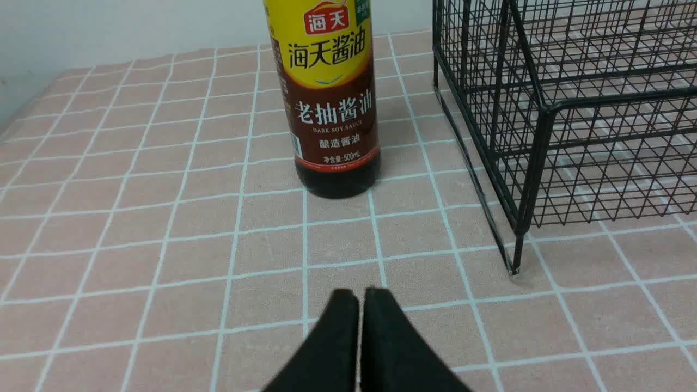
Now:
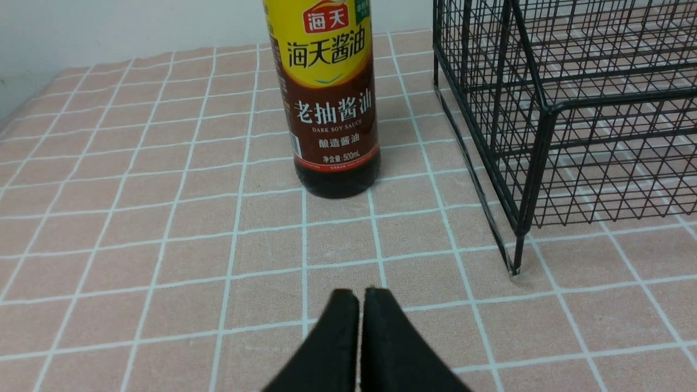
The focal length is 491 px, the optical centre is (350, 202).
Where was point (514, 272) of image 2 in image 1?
[513, 272]
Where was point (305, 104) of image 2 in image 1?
[305, 105]
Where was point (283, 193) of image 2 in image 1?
[284, 193]
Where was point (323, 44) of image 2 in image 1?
[324, 46]
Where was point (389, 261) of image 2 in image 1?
[389, 261]
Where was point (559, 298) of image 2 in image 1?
[558, 297]
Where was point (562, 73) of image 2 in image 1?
[561, 74]
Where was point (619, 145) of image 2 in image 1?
[618, 145]
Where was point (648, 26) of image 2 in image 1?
[646, 27]
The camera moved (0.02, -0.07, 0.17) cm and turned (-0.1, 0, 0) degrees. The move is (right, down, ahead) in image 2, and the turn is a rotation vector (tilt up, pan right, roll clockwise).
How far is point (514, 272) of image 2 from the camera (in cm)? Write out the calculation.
Match in image 1: (513, 272)
Lens distortion: small
Corrected for the turn = (513, 272) rotated by (0.1, 0, 0) degrees = (513, 271)
Shift in x = 513 - 514 = -1 px, too small to triangulate
Estimated depth ≈ 30.5 cm
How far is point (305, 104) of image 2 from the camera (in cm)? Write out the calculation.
Match in image 1: (305, 105)
Lens distortion: small
Corrected for the turn = (305, 105) rotated by (0.1, 0, 0) degrees = (305, 104)
Shift in x = 305 - 305 = 0 px, too small to triangulate
Estimated depth ≈ 32.0 cm
